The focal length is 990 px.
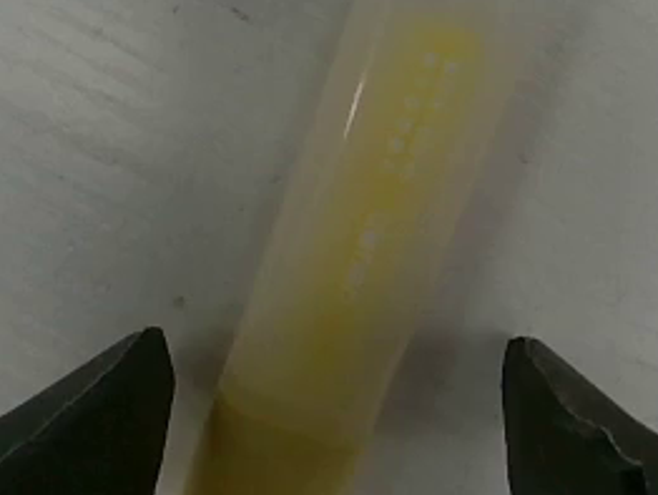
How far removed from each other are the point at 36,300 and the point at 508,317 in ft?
0.237

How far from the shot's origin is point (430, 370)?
0.504 ft

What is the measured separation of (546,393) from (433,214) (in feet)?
0.094

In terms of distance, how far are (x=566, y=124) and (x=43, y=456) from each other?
83 millimetres

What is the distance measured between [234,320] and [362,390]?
24mm

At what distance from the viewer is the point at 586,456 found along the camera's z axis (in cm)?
9.5

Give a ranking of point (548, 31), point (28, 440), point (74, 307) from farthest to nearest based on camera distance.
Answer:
point (74, 307) → point (548, 31) → point (28, 440)

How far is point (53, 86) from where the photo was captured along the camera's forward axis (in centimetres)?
14.0

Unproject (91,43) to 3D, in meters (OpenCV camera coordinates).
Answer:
(-0.033, -0.028, 0.138)

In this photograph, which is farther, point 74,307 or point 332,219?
point 74,307

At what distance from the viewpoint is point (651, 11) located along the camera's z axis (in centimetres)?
13.1

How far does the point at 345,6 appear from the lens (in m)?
0.134

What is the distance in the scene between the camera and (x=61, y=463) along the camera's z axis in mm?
100

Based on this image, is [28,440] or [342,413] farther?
[342,413]

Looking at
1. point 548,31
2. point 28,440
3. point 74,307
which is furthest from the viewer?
point 74,307

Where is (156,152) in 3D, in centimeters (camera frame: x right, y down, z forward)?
(-2.5, -1.4, 14.3)

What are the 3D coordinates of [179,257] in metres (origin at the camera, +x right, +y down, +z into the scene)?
(-0.022, 0.002, 0.149)

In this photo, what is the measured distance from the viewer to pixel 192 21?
13.5 cm

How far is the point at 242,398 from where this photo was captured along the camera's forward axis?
144 mm

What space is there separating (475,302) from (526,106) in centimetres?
3.1

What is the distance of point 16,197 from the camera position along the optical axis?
14.7 centimetres

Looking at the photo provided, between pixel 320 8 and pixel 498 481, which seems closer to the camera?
pixel 320 8
